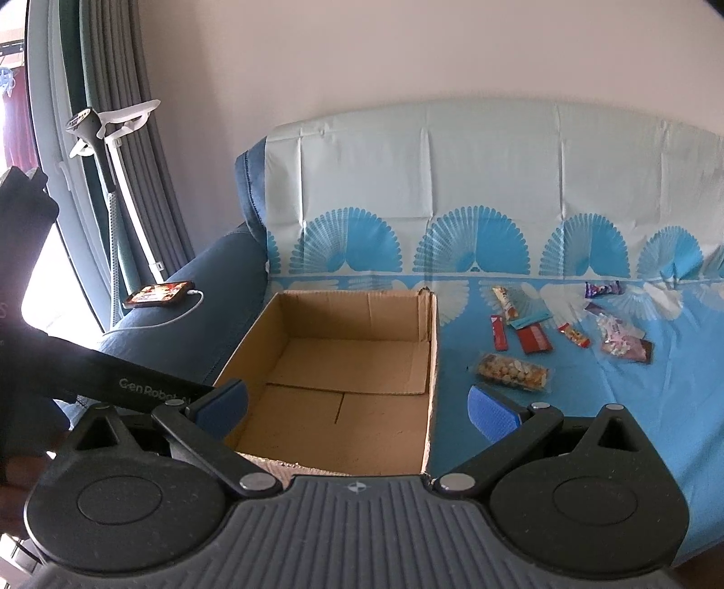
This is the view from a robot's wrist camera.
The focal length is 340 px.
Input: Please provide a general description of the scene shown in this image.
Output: A black gripper is positioned in front of a blue sofa covered with a blue and white patterned sheet. An open, empty cardboard box rests on the sofa, with several packaged items scattered to its right. Grey curtains and a white stand are visible near the window on the left.
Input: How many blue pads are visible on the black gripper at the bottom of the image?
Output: Two blue pads
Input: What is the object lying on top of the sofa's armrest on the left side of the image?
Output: A phone with its screen lit
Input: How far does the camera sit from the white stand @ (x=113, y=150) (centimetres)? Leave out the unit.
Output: 68.6
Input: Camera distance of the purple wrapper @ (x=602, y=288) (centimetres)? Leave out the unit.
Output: 65.1
